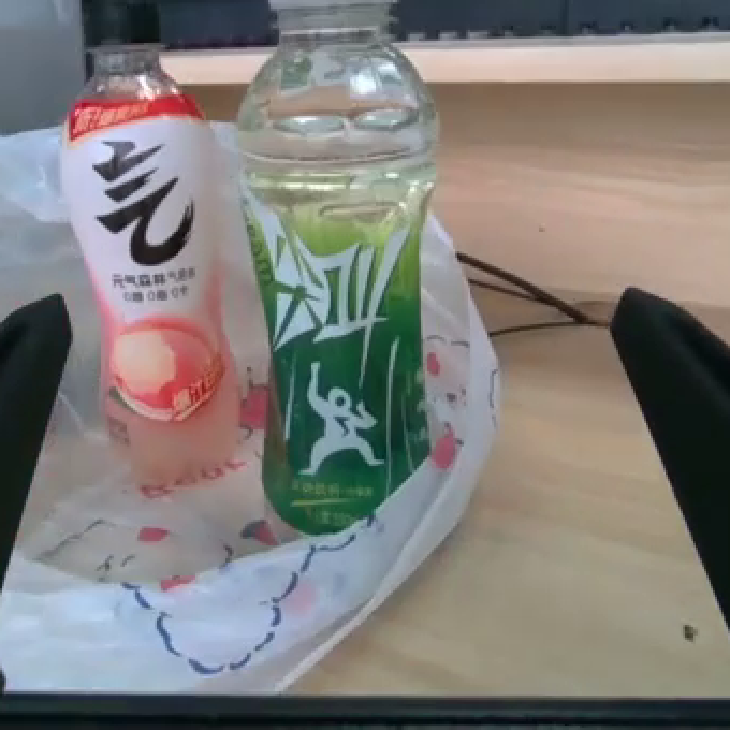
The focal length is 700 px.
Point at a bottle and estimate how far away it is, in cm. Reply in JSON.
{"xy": [338, 114], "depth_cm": 20.9}
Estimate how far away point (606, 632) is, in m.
0.25
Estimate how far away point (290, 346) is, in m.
0.24
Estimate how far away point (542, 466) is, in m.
0.34
